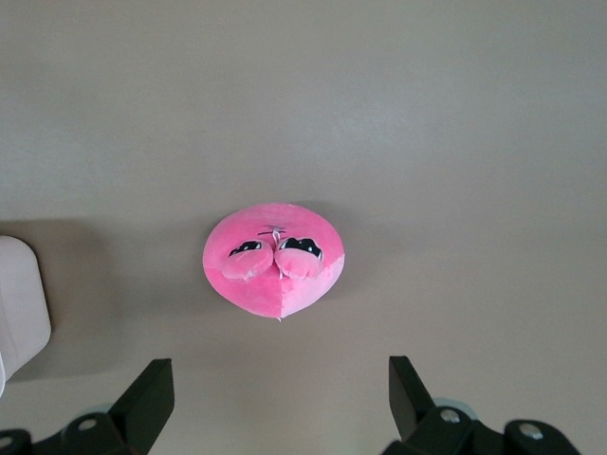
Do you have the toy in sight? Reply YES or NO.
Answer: YES.
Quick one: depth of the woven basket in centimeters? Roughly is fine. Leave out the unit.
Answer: No woven basket in view.
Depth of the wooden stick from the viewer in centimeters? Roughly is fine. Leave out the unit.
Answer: Wooden stick not visible.
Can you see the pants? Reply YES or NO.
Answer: NO.
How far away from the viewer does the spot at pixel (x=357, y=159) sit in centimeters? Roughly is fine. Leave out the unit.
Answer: 55
